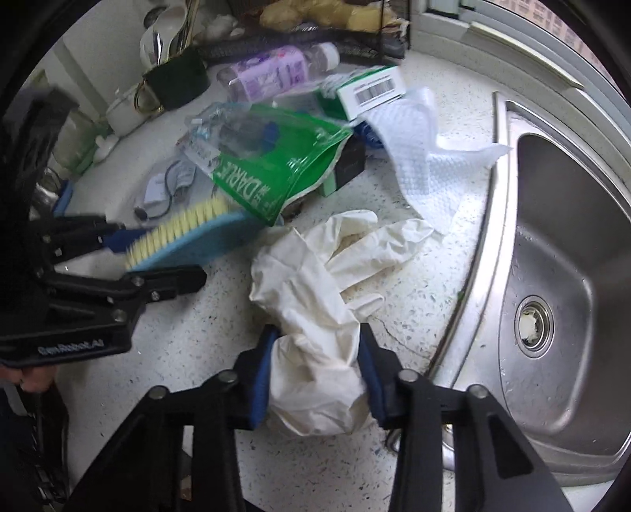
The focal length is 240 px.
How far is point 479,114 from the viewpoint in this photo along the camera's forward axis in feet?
0.58

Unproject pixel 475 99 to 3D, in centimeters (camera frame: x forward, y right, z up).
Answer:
(18.6, 19.0, 20.4)

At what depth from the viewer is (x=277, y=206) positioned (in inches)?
4.40

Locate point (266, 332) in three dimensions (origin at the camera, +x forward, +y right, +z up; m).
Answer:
(0.106, -0.023, -0.029)

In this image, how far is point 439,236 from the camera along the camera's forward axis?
13.7 cm

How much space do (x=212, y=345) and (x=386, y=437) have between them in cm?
11.6

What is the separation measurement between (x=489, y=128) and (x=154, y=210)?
1.104 ft

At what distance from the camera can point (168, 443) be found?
0.155ft

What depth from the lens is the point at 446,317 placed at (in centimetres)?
12.0

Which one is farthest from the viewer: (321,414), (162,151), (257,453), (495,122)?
(162,151)

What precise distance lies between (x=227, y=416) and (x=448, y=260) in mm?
139

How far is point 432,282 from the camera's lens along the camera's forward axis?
0.422 feet

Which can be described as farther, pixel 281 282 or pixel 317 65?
pixel 317 65

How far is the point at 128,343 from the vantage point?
0.08 m

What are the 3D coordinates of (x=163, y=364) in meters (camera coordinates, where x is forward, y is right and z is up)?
(0.135, -0.108, -0.067)

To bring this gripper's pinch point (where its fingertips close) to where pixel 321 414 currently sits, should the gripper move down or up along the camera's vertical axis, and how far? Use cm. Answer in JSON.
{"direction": "down", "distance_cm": 2.1}

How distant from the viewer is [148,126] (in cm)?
25.6

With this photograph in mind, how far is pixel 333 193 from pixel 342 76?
0.286 feet

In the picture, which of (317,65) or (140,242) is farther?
(317,65)

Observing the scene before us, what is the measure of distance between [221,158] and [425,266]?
0.502 ft

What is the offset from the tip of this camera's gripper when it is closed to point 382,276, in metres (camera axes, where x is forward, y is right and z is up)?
(0.005, 0.036, 0.032)

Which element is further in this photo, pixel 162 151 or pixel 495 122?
pixel 162 151

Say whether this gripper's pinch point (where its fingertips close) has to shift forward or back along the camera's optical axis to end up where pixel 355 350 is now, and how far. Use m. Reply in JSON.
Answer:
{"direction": "back", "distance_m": 0.034}

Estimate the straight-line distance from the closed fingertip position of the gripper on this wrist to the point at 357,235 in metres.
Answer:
0.06

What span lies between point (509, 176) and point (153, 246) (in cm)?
27.1

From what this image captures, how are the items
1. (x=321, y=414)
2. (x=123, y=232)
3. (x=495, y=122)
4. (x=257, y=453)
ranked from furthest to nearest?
(x=495, y=122), (x=123, y=232), (x=257, y=453), (x=321, y=414)

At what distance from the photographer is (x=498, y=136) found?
0.16 metres
